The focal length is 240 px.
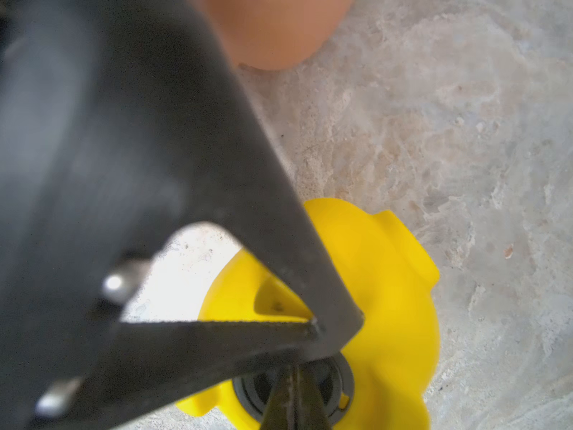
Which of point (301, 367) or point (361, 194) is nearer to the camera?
point (301, 367)

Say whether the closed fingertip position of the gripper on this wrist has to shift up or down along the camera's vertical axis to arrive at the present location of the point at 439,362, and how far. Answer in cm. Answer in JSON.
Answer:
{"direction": "down", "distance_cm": 5.7}

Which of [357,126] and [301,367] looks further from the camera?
[357,126]

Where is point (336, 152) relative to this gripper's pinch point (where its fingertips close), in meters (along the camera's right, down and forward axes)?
(0.035, -0.099, 0.090)

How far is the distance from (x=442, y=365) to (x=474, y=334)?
0.117 ft

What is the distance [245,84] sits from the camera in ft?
0.58

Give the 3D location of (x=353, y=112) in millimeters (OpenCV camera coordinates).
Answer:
(50, -70, 182)

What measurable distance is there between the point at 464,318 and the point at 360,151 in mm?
152

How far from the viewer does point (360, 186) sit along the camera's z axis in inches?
7.22

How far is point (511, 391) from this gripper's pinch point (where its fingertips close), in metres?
0.23

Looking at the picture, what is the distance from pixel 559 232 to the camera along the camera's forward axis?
0.19m

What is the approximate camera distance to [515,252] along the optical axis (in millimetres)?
189

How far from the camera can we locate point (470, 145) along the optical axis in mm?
185

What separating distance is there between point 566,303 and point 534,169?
109 millimetres

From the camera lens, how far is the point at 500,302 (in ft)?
0.62

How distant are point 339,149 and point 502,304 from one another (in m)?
0.18

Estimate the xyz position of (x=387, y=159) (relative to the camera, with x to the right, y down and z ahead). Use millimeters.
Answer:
(77, -39, 184)

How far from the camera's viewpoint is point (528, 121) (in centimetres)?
18.6

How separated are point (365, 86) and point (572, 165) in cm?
17.8

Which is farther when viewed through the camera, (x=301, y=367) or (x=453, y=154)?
(x=453, y=154)

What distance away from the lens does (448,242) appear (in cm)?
18.7

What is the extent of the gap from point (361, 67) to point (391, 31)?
0.03 metres

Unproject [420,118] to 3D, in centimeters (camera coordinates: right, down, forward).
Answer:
(10.2, -6.8, 18.4)

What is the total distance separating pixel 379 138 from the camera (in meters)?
0.18
